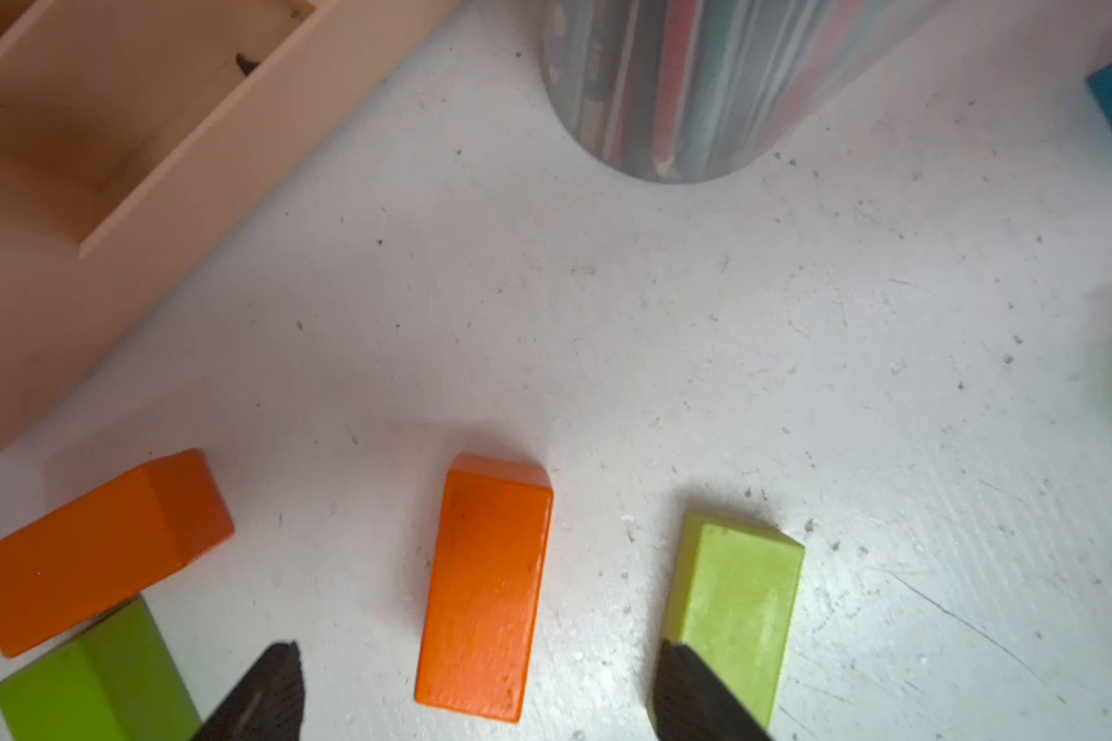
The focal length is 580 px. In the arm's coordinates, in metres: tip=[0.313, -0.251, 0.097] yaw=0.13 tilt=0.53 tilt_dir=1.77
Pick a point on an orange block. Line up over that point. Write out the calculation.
Orange block: at (134, 531)
Spot straight below the gripper: (480, 569)
Offset right in the picture ≈ -0.096 m
Offset up in the picture ≈ 0.009 m
Picture right, in the arm's axes = (cos(yaw), sin(yaw)) = (cos(0.13), sin(0.13)) = (0.992, 0.130)
Picture up, in the arm's axes = (-sin(yaw), cos(yaw)) = (-0.130, 0.992)
Move = offset right × picture right + offset up × picture up = -0.096 × (0.992, 0.130) + 0.009 × (-0.130, 0.992) = (-0.096, -0.004) m
New position = tip + move = (0.313, -0.251) + (-0.096, -0.004) = (0.217, -0.255) m
Distance to move = √((-0.096)² + (-0.004)²) = 0.096 m
Lined up to begin with (within 0.02 m)? 0.096 ≥ 0.02, so no
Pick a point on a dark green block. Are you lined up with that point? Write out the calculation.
Dark green block: at (100, 711)
Spot straight below the gripper: (480, 569)
Offset right in the picture ≈ -0.106 m
Offset up in the picture ≈ -0.037 m
Picture right, in the arm's axes = (cos(yaw), sin(yaw)) = (cos(0.13), sin(0.13)) = (0.992, 0.130)
Picture up, in the arm's axes = (-sin(yaw), cos(yaw)) = (-0.130, 0.992)
Move = offset right × picture right + offset up × picture up = -0.106 × (0.992, 0.130) + (-0.037) × (-0.130, 0.992) = (-0.100, -0.050) m
New position = tip + move = (0.313, -0.251) + (-0.100, -0.050) = (0.213, -0.301) m
Distance to move = √((-0.100)² + (-0.050)²) = 0.112 m
Lined up (within 0.02 m)? 0.112 ≥ 0.02, so no
